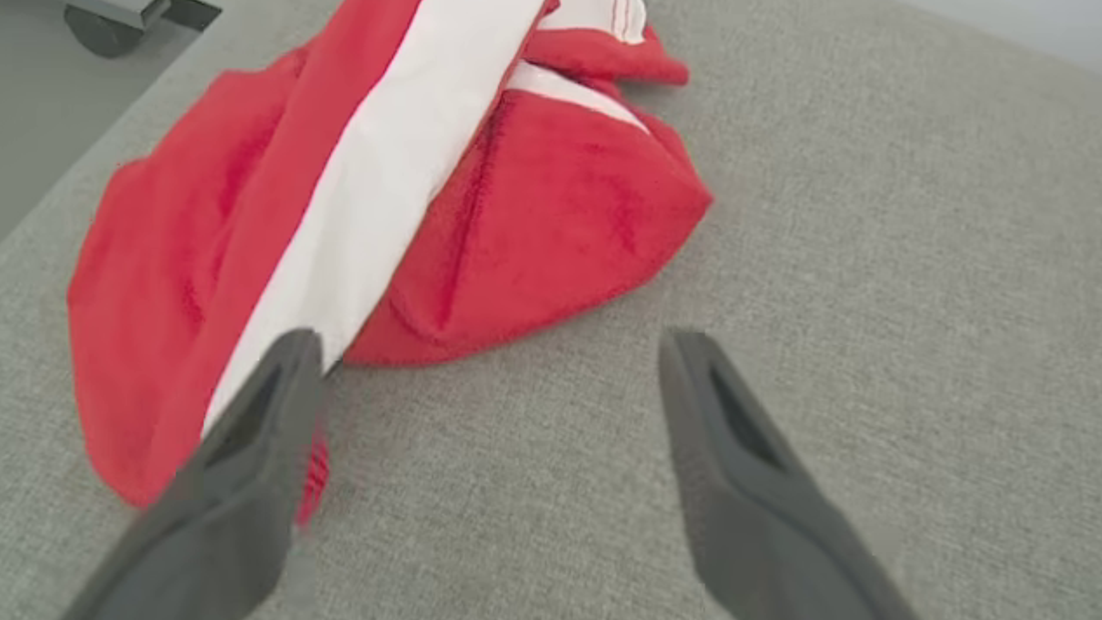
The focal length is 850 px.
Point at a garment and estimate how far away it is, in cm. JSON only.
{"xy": [408, 192], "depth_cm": 22.4}
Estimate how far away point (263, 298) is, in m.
0.199
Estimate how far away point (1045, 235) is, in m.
0.282
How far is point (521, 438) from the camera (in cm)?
22.4
